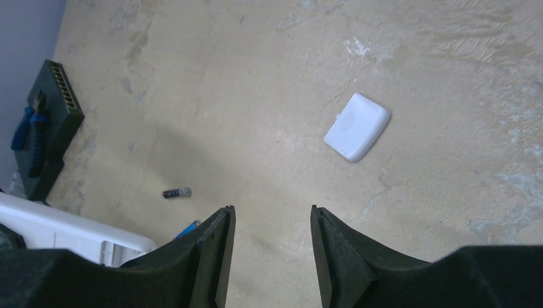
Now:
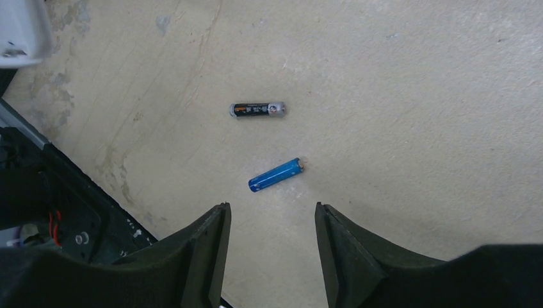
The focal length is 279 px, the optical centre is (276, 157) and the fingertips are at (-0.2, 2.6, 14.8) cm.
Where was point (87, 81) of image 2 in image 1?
[93, 183]
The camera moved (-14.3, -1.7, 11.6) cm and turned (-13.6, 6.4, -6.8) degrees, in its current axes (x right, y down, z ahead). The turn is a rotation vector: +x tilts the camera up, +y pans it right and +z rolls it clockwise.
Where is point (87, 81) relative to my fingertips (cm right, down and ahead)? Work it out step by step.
Match in image 1: (93, 183)
Lens distortion: small
With the camera's turn undone = (93, 183) rotated by (13.6, -6.4, 6.8) degrees = (43, 90)
Shift in x = 43 - 87 = -44 px
Pixels from centre = 43 - 276 = -233 px
Depth = (focal length × move right - pixels from centre × move ahead) / shift = (279 × (-14.3) - (-233) × 11.6) / (-44) = (-3989.7 - (-2702.8)) / (-44) = -1286.9 / (-44) = 29.2 cm
Right of the camera ≈ -20.1 cm
Down from the camera ≈ -8.2 cm
From the fingertips = (right, down, depth) - fingertips = (-20.1, -8.2, 29.2) - (-0.2, 2.6, 14.8) = (-19.9, -10.8, 14.4) cm
Would the fingertips close on that exact spot? no
